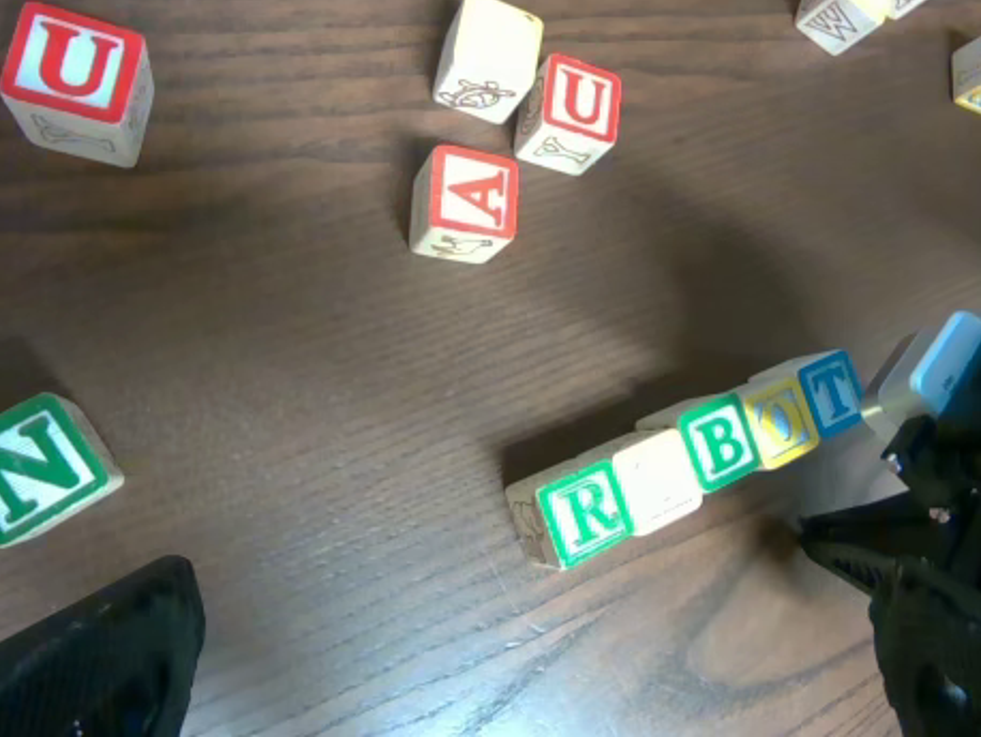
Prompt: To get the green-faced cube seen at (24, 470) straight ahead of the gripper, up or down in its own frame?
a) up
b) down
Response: b)

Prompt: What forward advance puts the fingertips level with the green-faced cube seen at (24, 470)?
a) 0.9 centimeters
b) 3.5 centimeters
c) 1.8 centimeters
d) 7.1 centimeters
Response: d)

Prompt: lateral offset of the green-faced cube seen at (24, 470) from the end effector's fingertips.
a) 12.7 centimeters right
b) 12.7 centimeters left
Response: b)

